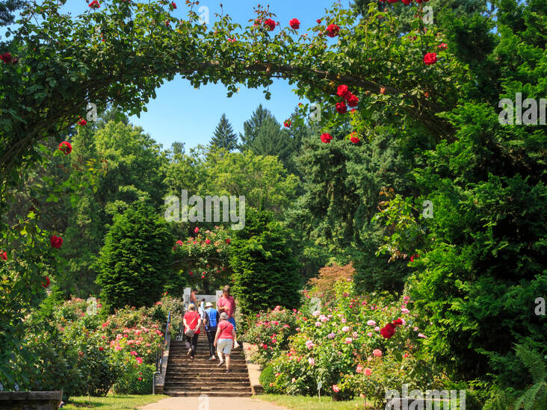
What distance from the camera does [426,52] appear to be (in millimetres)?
6492

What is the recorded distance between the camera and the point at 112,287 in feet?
61.4

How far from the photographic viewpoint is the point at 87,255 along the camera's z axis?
3143cm

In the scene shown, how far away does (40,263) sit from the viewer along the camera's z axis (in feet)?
17.6

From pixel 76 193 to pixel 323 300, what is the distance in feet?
44.8

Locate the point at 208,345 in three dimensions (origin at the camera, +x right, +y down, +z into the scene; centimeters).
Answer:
(-201, 432, 1683)

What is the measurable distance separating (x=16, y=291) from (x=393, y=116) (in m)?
4.53

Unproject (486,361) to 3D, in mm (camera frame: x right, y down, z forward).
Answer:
(1816, 1359, 4995)

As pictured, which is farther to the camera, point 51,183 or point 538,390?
point 51,183

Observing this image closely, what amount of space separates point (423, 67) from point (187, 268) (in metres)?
16.5

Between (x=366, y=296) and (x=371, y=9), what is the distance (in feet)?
31.9

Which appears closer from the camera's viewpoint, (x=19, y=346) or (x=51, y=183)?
(x=19, y=346)

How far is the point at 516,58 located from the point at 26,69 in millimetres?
4580

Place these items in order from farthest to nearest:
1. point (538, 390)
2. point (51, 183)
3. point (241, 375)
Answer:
point (241, 375) → point (51, 183) → point (538, 390)

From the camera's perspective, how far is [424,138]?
273 inches

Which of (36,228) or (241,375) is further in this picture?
(241,375)

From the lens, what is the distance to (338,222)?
65.4ft

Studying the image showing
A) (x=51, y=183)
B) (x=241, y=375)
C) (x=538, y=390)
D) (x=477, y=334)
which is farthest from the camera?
(x=241, y=375)

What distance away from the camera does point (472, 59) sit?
227 inches

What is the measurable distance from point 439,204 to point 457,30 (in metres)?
1.72

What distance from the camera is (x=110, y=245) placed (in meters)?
19.5

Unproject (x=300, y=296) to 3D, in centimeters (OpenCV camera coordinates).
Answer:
(90, 317, 1930)

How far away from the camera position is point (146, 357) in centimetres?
1339
